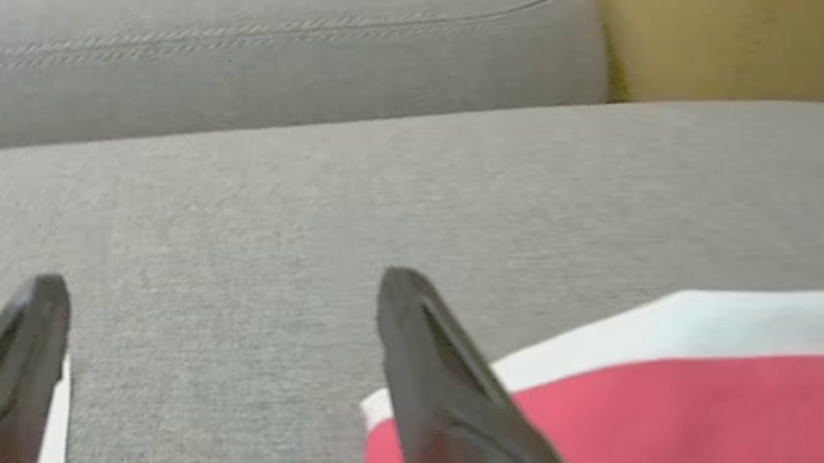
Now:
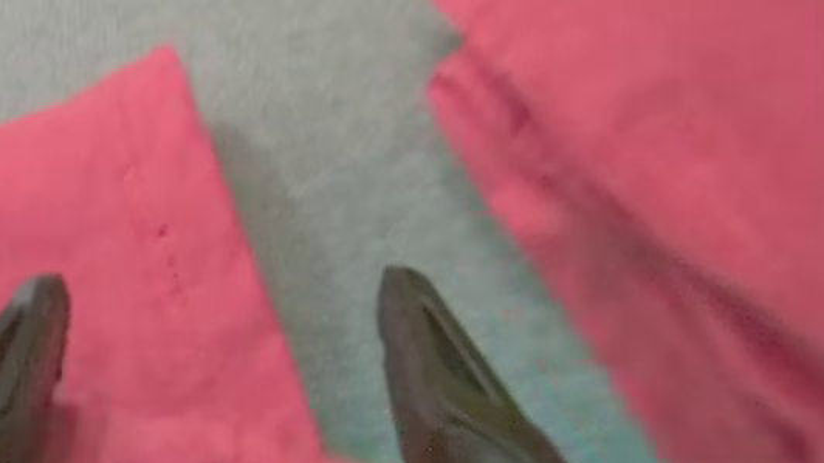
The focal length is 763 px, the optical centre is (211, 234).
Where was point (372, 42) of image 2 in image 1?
[324, 437]
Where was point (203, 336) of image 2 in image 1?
out of view
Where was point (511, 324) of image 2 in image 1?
out of view
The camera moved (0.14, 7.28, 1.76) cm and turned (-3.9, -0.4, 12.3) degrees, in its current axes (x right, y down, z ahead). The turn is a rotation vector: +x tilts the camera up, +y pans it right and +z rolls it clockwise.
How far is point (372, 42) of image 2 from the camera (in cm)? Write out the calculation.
Same point in image 1: (324, 437)
Lens distortion: small
Corrected for the turn = (324, 437) rotated by (3.9, 0.4, -12.3) degrees = (362, 354)
Shift in y = 354 − 42 = 312 px
Pixels from centre = 354 − 234 = 120 px
Depth = (focal length × move down − pixels from centre × move ahead) ÷ shift = (763 × 7.28 − 120 × 1.76) ÷ 312 = (5554.64 − 211.2) ÷ 312 = 5343.44 ÷ 312 = 17.1 cm
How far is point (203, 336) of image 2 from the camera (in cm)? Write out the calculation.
Same point in image 1: out of view, so can't triangulate
Depth ≈ 11.4 cm
